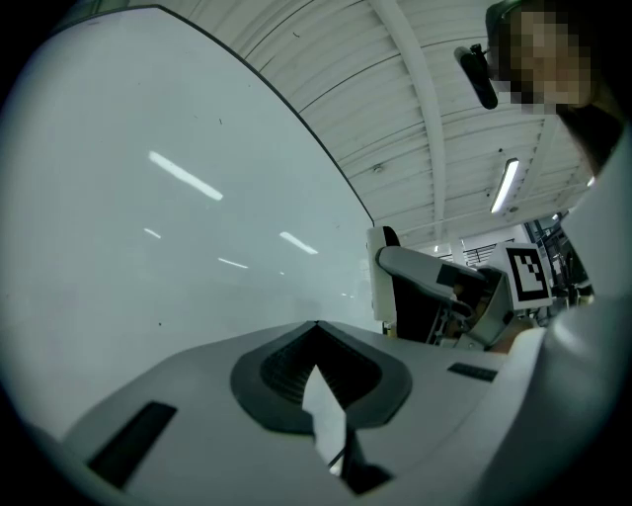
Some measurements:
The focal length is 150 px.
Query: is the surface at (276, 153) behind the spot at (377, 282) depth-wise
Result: yes
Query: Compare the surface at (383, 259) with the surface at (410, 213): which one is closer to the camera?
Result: the surface at (383, 259)
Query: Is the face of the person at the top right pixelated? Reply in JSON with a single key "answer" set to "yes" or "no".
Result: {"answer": "yes"}
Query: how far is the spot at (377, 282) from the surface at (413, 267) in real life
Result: about 3.6 cm
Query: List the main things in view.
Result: Gripper, glossy white board, ceiling, lights, person, square marker
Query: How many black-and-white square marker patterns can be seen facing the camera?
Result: There is one black-and-white square marker pattern.
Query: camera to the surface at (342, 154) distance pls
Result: about 135.4 cm
